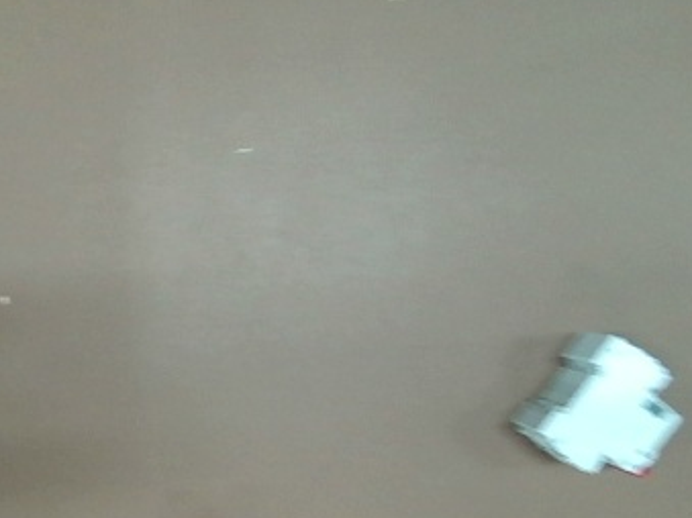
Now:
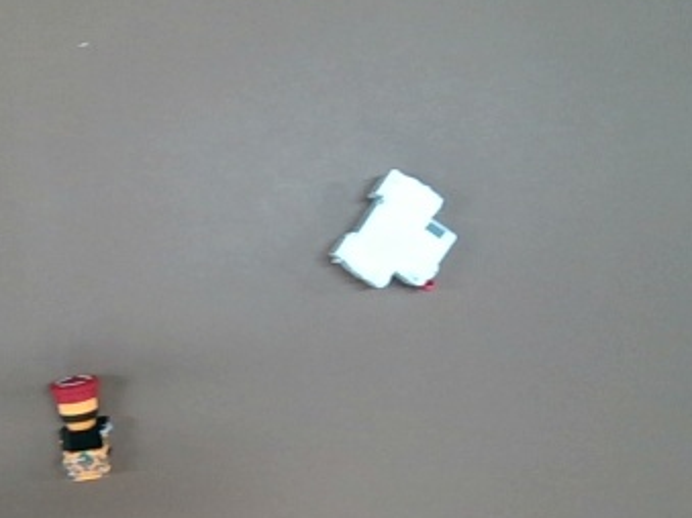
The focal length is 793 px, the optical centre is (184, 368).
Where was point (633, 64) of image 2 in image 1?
out of view
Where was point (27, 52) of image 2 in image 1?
[172, 153]
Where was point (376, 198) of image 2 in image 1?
[586, 365]
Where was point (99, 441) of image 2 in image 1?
out of view
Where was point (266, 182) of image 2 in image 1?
[450, 332]
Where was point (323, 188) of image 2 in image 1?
[515, 343]
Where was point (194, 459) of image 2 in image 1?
out of view
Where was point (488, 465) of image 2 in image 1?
out of view
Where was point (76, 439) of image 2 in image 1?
out of view
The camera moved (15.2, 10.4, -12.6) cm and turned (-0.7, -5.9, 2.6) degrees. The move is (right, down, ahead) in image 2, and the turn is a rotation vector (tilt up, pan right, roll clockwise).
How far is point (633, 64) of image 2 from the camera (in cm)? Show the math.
Same point in image 1: out of view, so can't triangulate
Depth by eye ≈ 57.7 cm
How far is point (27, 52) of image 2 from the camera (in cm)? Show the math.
Same point in image 1: (172, 153)
Lens distortion: small
With the camera's turn undone = (172, 153) rotated by (0.7, 5.9, -2.6) degrees = (244, 141)
Disparity in x = 244 - 27 = 217 px
Pixels from centre = 244 - 184 = 60 px
Depth = (focal length * move right - pixels from centre * move ahead) / disparity = (793 * 15.2 - 60 * (-12.6)) / 217 = (12053.6 - (-756)) / 217 = 12809.6 / 217 = 59.0 cm
